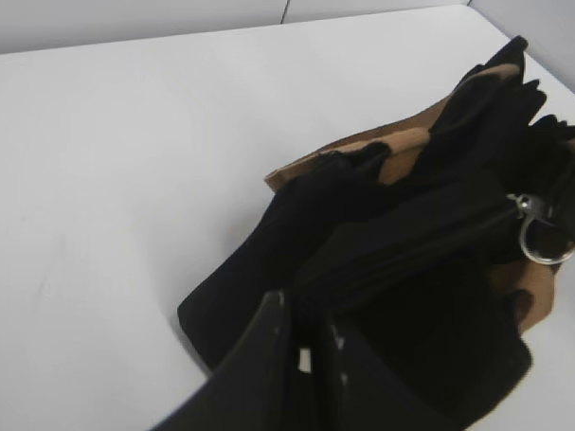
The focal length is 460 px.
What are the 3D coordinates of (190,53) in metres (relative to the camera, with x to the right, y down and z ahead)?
(-0.099, -0.166, 0.476)

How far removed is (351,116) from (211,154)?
0.17 m

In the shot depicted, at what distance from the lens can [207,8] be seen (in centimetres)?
51.8

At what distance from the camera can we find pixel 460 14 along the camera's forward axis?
704 mm

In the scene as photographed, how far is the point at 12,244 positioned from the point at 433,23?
1.974 feet

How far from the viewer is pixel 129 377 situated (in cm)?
29.2

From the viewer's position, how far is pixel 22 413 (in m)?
0.27

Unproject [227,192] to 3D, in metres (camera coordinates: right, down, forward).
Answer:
(-0.050, -0.019, 0.392)

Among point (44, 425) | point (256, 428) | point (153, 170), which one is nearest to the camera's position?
point (256, 428)

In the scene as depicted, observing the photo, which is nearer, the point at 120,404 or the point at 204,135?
the point at 120,404

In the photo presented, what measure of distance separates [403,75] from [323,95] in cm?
12.9

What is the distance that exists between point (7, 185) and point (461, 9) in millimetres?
670

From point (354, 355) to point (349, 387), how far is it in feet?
0.04

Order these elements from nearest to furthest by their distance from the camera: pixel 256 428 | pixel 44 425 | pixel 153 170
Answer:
pixel 256 428, pixel 44 425, pixel 153 170

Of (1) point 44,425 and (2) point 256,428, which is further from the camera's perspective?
(1) point 44,425

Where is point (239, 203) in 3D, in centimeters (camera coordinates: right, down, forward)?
(-4.0, -1.0, 38.9)

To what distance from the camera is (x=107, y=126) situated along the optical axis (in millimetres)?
392

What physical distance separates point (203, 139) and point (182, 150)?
2.4 centimetres

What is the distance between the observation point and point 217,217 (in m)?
0.38

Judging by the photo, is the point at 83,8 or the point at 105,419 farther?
the point at 83,8

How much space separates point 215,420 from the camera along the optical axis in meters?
0.07

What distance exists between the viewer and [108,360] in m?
0.29

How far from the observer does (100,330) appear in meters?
0.30
